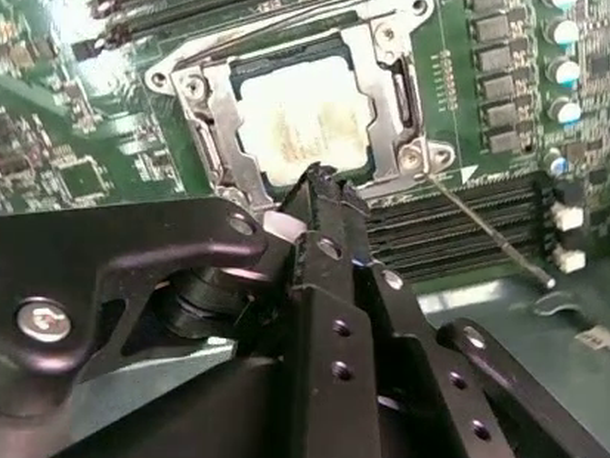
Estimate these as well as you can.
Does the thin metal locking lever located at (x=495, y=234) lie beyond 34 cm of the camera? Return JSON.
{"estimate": false}
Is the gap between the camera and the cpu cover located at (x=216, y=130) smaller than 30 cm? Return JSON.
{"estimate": true}
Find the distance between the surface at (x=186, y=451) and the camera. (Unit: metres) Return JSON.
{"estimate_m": 0.066}
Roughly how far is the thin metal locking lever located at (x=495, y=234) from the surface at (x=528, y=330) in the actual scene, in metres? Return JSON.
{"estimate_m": 0.040}
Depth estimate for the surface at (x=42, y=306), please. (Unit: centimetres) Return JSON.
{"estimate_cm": 6.9}
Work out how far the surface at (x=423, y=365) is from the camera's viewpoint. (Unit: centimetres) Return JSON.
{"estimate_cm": 9.4}
